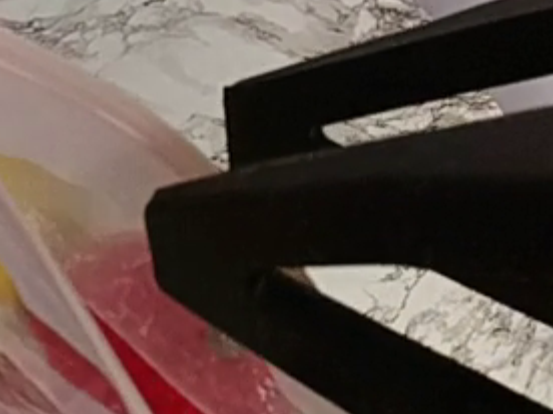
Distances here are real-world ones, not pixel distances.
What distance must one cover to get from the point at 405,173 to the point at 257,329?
1.27 inches

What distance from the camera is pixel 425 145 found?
67 millimetres

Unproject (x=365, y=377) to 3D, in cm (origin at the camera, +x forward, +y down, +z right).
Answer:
(8.2, 2.1, 1.1)

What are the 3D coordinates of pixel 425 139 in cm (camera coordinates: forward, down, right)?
(6.8, -0.7, 1.5)

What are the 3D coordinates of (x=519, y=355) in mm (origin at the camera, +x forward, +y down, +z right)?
(501, 117, 191)

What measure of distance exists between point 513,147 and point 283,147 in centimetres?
5.2

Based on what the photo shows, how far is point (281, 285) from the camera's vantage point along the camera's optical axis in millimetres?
87

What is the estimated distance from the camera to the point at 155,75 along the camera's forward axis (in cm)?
45.6

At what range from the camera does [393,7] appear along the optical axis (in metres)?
0.625

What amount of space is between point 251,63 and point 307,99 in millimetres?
415

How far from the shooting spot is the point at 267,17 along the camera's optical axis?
0.535 metres

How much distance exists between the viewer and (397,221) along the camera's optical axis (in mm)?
66

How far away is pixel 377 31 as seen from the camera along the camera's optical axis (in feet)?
1.956

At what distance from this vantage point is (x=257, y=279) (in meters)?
0.085

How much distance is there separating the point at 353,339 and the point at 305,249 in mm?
17

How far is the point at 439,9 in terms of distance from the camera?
678 millimetres
